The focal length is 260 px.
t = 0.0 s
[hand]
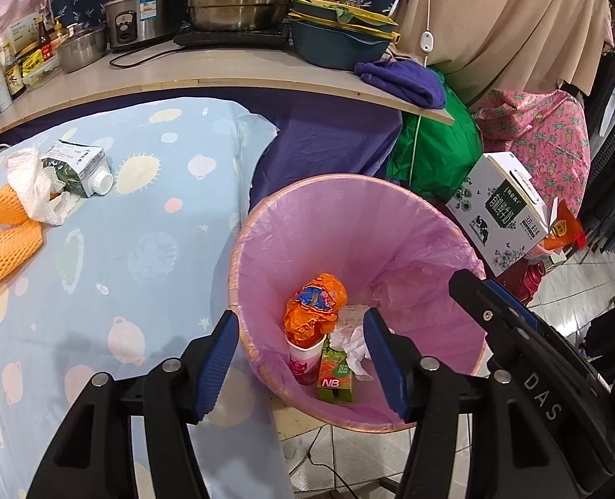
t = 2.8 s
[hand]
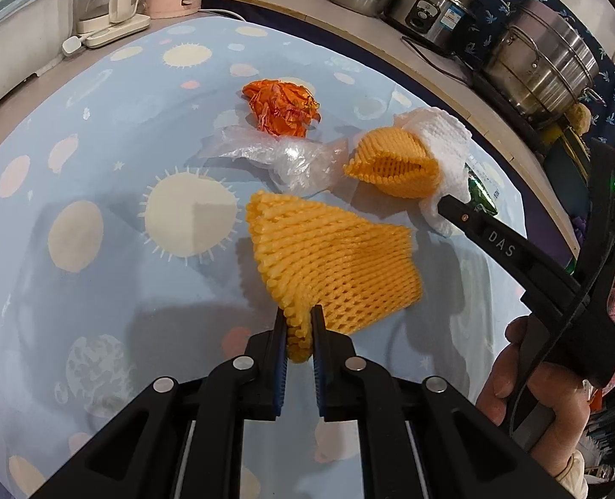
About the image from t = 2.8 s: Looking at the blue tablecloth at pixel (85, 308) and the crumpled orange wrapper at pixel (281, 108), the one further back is the crumpled orange wrapper.
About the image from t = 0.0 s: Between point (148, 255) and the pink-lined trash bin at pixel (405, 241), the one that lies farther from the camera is the pink-lined trash bin at pixel (405, 241).
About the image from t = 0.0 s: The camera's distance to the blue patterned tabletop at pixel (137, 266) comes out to 200mm.
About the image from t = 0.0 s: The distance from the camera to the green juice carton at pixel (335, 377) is 285mm.
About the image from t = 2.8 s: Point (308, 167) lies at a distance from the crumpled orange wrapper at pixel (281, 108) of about 50mm.
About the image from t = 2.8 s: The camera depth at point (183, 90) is 202mm.
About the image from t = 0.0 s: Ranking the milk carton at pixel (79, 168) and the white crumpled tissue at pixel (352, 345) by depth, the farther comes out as the white crumpled tissue.
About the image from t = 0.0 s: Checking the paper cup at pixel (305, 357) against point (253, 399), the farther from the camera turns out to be the paper cup at pixel (305, 357).
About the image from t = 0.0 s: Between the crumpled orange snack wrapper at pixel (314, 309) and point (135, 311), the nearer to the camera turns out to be point (135, 311).
